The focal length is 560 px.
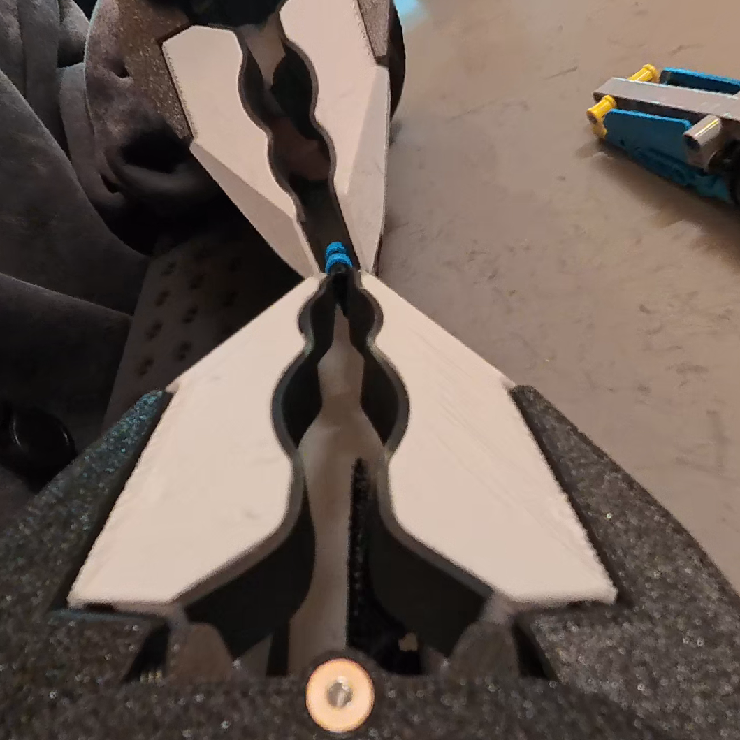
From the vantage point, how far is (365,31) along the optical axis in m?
0.164

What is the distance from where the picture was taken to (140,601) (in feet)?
0.210

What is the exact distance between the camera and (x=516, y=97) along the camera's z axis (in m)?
0.246

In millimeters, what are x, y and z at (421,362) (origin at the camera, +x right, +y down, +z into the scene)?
(9, -2, 101)

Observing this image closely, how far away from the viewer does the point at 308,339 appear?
10.6cm

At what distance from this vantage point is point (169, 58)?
0.565 feet

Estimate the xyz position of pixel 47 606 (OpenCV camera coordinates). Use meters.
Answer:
(-0.036, 0.026, 0.063)

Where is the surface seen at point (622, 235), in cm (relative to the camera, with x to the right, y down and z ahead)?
(8.1, -4.5, 18.4)

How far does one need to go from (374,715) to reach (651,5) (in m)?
0.279

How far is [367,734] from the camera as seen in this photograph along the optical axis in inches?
2.03

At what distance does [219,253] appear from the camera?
0.898 ft

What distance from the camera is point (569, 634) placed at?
6.3 centimetres

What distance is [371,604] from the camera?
0.155m
